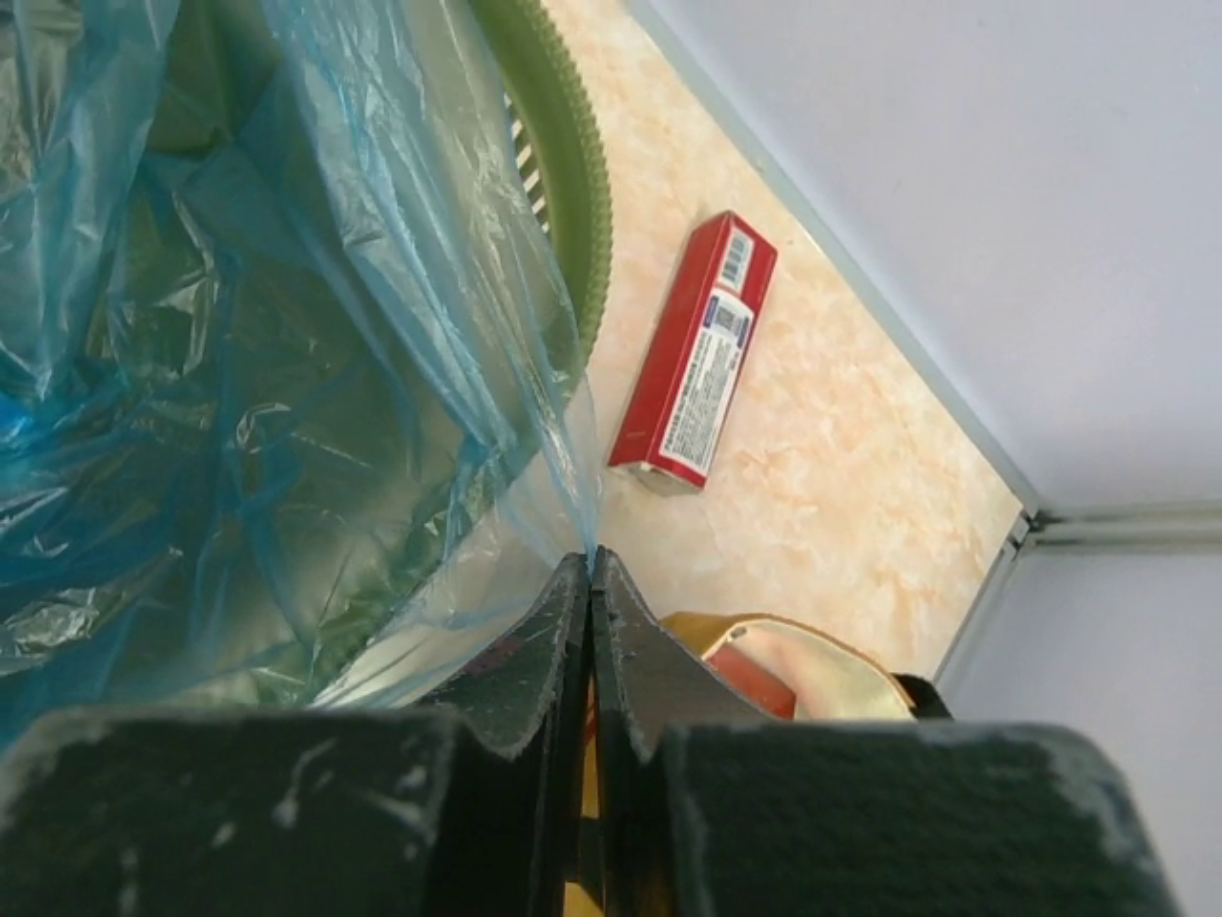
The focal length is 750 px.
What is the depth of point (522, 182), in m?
0.171
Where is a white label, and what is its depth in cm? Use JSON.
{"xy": [697, 415], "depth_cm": 45.7}
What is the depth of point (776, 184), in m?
0.576
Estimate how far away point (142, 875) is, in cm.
2.9
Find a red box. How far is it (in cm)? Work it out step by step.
Position in the image: (711, 316)
Endpoints: (653, 336), (741, 368)
Size in pixels = sqrt((741 - 653)^2 + (368 - 336)^2) = 94 px
Physical size: about 6.3 cm
Depth = focal length * physical size / size in pixels = 750 * 6.3 / 94 = 50.3 cm
